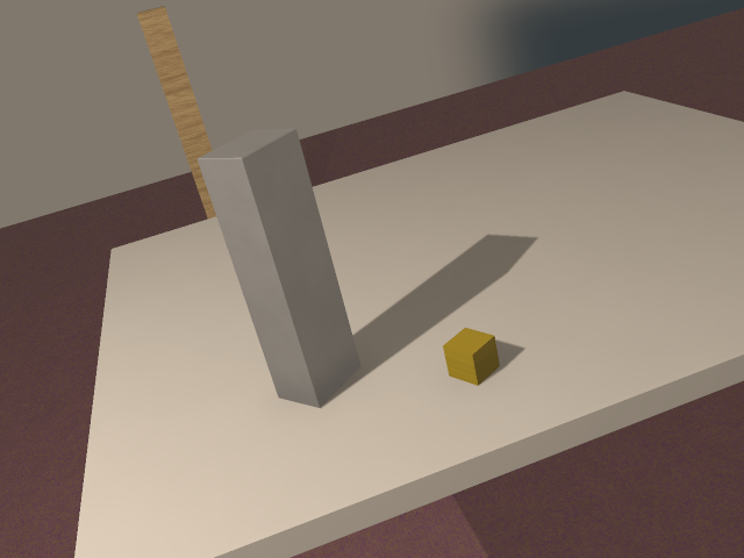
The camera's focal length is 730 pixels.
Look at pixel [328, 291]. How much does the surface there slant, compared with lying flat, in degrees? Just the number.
90
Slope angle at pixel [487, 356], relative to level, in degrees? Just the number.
90
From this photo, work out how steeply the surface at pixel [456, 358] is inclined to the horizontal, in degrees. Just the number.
90
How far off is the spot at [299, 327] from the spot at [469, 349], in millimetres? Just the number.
144
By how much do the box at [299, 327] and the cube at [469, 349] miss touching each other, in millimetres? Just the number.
90
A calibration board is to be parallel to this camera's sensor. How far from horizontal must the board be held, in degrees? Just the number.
64
